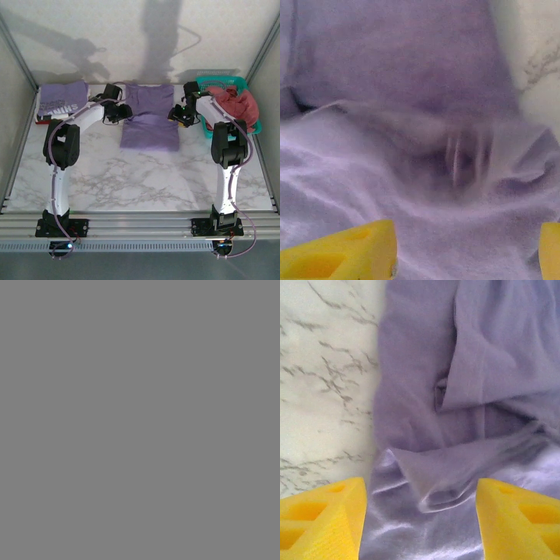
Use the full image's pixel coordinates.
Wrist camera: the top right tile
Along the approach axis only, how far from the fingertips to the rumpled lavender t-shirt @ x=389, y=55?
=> Still 0.080 meters.
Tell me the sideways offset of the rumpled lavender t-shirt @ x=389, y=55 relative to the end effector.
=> Roughly 0.040 meters left.
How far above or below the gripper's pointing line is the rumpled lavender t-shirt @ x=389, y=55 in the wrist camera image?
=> It's 0.038 meters up.
